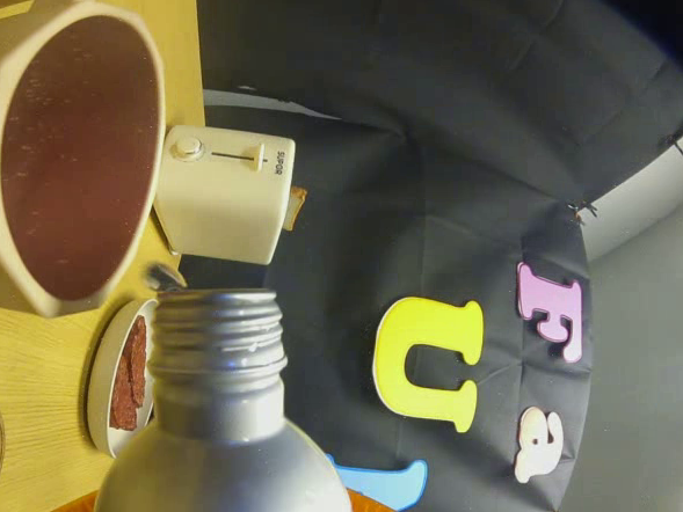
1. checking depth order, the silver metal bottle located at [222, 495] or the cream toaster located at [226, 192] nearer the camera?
silver metal bottle
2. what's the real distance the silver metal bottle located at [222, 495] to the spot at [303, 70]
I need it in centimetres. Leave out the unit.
93.6
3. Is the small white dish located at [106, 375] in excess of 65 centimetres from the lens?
nope
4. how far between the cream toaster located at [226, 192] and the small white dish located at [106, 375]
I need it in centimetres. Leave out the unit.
24.6
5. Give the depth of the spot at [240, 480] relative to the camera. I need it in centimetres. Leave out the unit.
6.1
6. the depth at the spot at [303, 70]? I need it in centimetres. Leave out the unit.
80.4
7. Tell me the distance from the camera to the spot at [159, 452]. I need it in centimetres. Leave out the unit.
6.3
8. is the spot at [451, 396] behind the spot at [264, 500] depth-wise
yep
